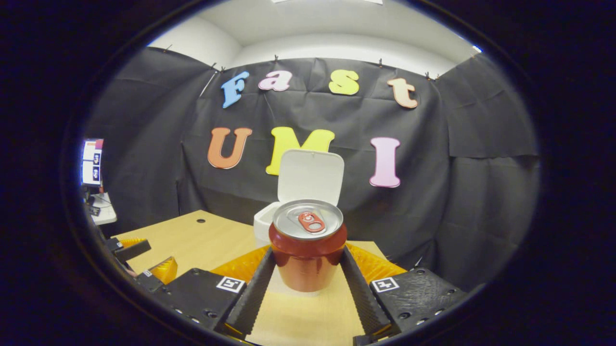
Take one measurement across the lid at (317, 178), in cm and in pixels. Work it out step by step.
Physical size: about 18.9 cm
Endpoints: (278, 174), (341, 181)
Size in pixels = sqrt((341 - 278)^2 + (181 - 174)^2) = 63 px
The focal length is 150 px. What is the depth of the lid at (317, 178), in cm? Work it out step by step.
Distance from the camera = focal length * physical size / size in pixels = 150 * 18.9 / 63 = 45.0 cm
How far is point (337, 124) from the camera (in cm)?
77.3
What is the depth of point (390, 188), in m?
0.709
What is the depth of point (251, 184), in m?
0.812
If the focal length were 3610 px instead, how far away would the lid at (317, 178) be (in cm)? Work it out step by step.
Distance from the camera = focal length * physical size / size in pixels = 3610 * 18.9 / 63 = 1083.0 cm
